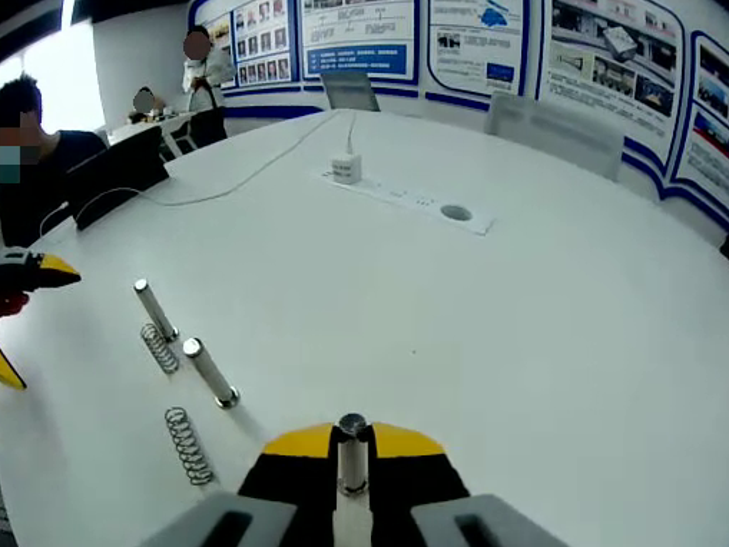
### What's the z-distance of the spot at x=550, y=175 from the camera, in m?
0.543 metres

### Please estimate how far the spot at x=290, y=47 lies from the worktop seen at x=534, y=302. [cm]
311.9 centimetres

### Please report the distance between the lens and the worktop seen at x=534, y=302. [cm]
24.3 centimetres

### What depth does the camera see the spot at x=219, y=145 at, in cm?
68.4 centimetres

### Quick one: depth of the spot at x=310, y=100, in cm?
253.5 centimetres

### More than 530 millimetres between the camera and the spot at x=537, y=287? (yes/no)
no

